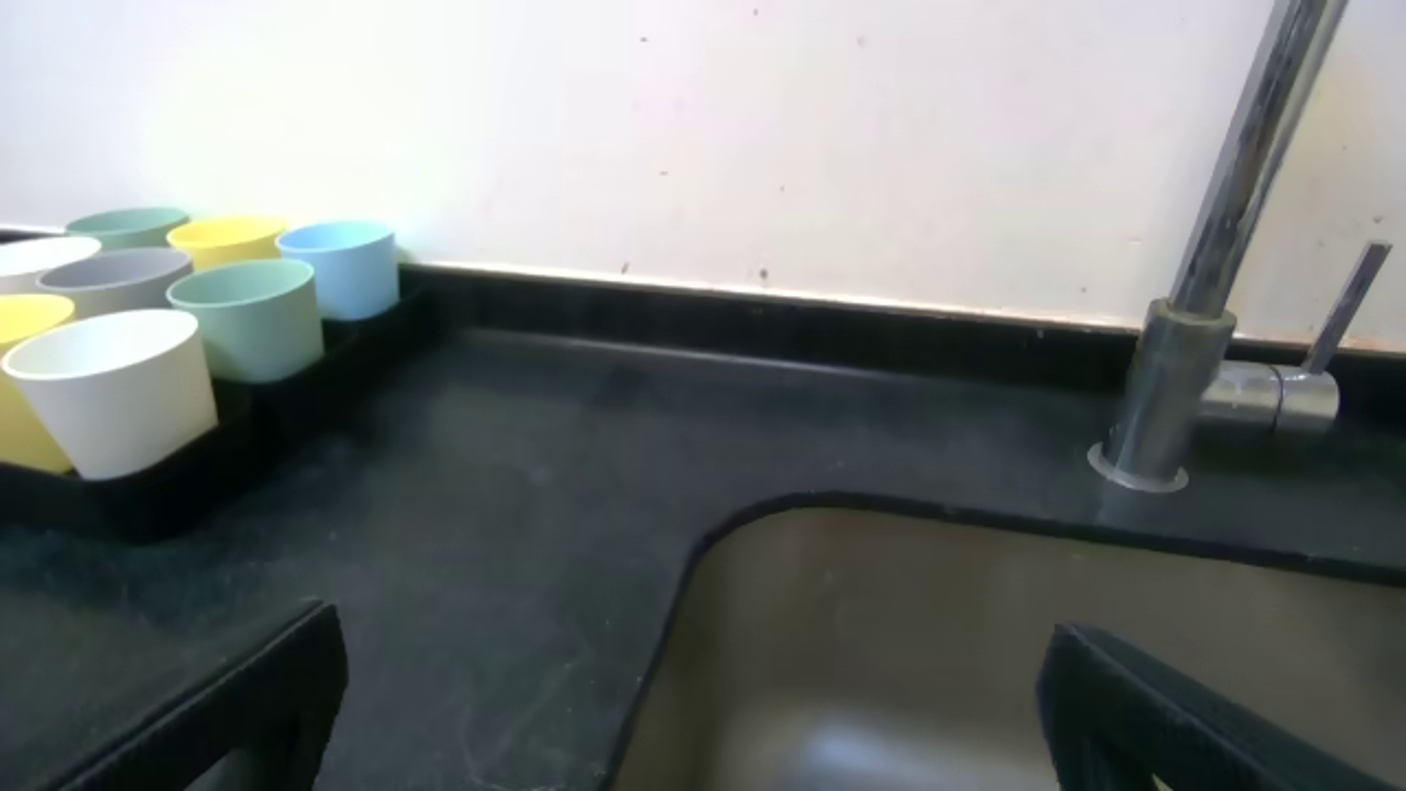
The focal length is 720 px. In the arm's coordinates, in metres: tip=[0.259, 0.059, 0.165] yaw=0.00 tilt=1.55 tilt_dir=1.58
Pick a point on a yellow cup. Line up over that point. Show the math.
Yellow cup: pixel (40, 453)
Where the gripper would land: below the picture
Error right in the picture ≈ -0.340 m
Error up in the picture ≈ 0.220 m
Picture right, in the arm's axes = (cos(yaw), sin(yaw)) = (cos(0.00), sin(0.00)) = (1.000, 0.000)
Picture up, in the arm's axes = (-sin(yaw), cos(yaw)) = (0.000, 1.000)
Move = error right × picture right + error up × picture up = -0.340 × (1.000, 0.000) + 0.220 × (0.000, 1.000) = (-0.340, 0.220) m
Goal = tip + move = (0.259, 0.059) + (-0.340, 0.220) = (-0.081, 0.279) m
Distance to move = √((-0.340)² + 0.220²) = 0.405 m
Lined up already (within 0.02 m)? 0.405 ≥ 0.02, so no
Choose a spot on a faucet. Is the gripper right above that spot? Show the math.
Faucet: pixel (1189, 387)
Where the gripper would land: below the picture
Error right in the picture ≈ 0.230 m
Error up in the picture ≈ 0.239 m
Picture right, in the arm's axes = (cos(yaw), sin(yaw)) = (cos(0.00), sin(0.00)) = (1.000, 0.000)
Picture up, in the arm's axes = (-sin(yaw), cos(yaw)) = (0.000, 1.000)
Move = error right × picture right + error up × picture up = 0.230 × (1.000, 0.000) + 0.239 × (0.000, 1.000) = (0.230, 0.239) m
Goal = tip + move = (0.259, 0.059) + (0.230, 0.239) = (0.489, 0.298) m
Distance to move = √(0.230² + 0.239²) = 0.332 m
Lined up (within 0.02 m)? 0.332 ≥ 0.02, so no
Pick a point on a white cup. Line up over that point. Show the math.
White cup: pixel (110, 374)
Where the gripper would land: below the picture
Error right in the picture ≈ -0.264 m
Error up in the picture ≈ 0.200 m
Picture right, in the arm's axes = (cos(yaw), sin(yaw)) = (cos(0.00), sin(0.00)) = (1.000, 0.000)
Picture up, in the arm's axes = (-sin(yaw), cos(yaw)) = (0.000, 1.000)
Move = error right × picture right + error up × picture up = -0.264 × (1.000, 0.000) + 0.200 × (0.000, 1.000) = (-0.264, 0.200) m
Goal = tip + move = (0.259, 0.059) + (-0.264, 0.200) = (-0.005, 0.259) m
Distance to move = √((-0.264)² + 0.200²) = 0.331 m
Lined up already (within 0.02 m)? 0.331 ≥ 0.02, so no
